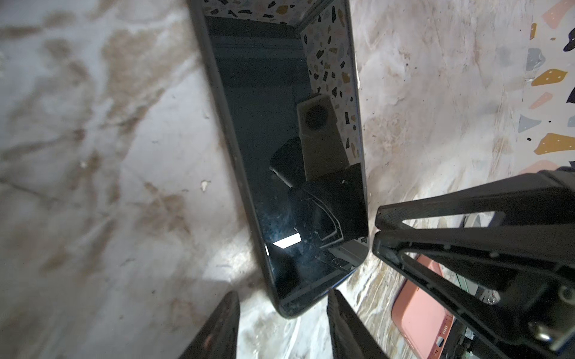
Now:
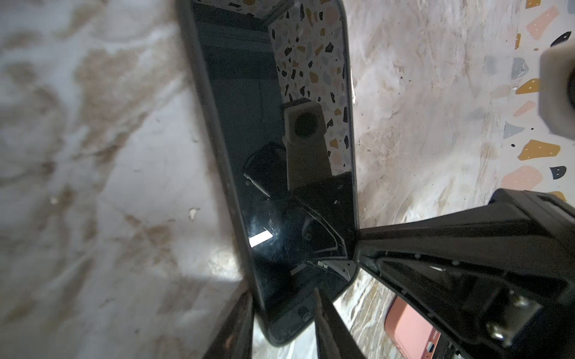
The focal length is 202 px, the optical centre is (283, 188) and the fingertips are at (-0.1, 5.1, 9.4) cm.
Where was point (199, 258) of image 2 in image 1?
[210, 229]
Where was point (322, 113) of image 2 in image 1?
[331, 104]
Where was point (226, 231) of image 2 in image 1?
[235, 205]
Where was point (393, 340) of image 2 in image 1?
[400, 330]
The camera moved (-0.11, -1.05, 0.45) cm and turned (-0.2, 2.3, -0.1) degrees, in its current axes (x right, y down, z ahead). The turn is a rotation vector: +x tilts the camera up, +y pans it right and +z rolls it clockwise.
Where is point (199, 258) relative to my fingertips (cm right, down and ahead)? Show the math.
Same point in image 1: (210, 229)
Lens distortion: small
With the camera's turn undone = (210, 229) rotated by (0.2, -2.3, 0.1) degrees = (201, 229)
Disparity in y = 229 - 258 = -29 px
Pixels from centre = 229 - 188 = 41 px
Depth = (focal length * move down - pixels from centre * move ahead) / disparity = (202 * (-1.05) - 41 * 0.45) / (-29) = (-212.1 - 18.45) / (-29) = -230.55 / (-29) = 8.0 cm
Right of the camera = (x - centre x) * depth / focal length = (199 - 283) * 8.0 / 202 = -3.3 cm
Down from the camera = (y - centre y) * depth / focal length = (258 - 188) * 8.0 / 202 = 2.8 cm
From the fingertips = (right, down, depth) - fingertips = (-3.3, 2.8, 8.0) - (-0.1, 5.1, 9.4) = (-3.2, -2.3, -1.4) cm
Would closing now pinch that exact spot? no
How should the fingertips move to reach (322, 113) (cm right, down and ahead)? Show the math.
Same point in image 1: (331, 104)
Lens distortion: small
With the camera's turn undone = (331, 104) rotated by (0.2, -2.3, 0.1) degrees = (323, 104)
Disparity in y = 104 - 113 = -9 px, too small to triangulate
Depth by eye ~ 9.6 cm
Right of the camera ~ 1.8 cm
Down from the camera ~ -3.4 cm
From the fingertips = (right, down, depth) - fingertips = (1.8, -3.4, 9.6) - (-0.1, 5.1, 9.4) = (1.9, -8.5, 0.2) cm
Would closing now pinch that exact spot? no
